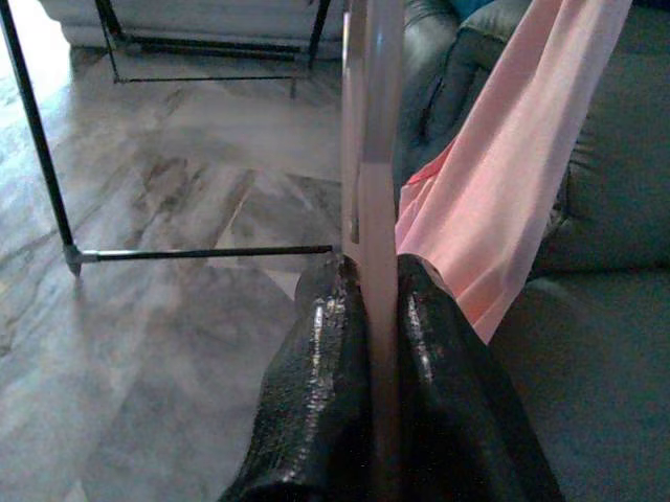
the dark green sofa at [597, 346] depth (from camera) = 37.3 cm
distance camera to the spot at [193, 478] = 63.9 cm
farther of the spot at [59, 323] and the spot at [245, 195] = the spot at [245, 195]
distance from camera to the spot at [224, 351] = 76.6 cm
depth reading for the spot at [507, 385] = 6.1 cm
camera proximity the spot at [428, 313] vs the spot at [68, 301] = the spot at [428, 313]
